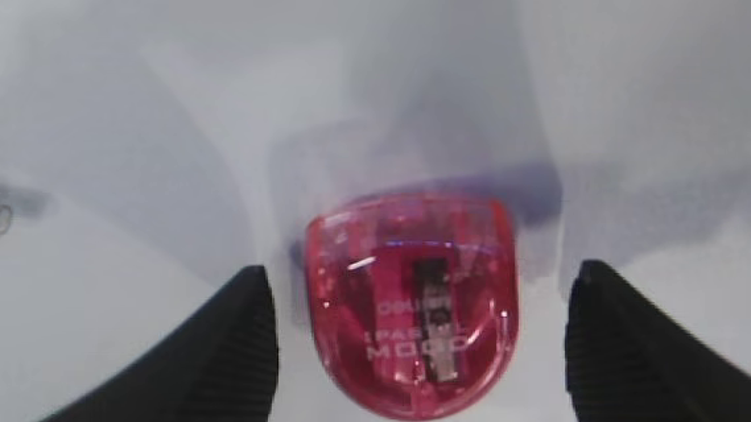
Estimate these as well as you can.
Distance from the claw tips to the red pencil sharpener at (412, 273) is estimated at 0.9 cm.
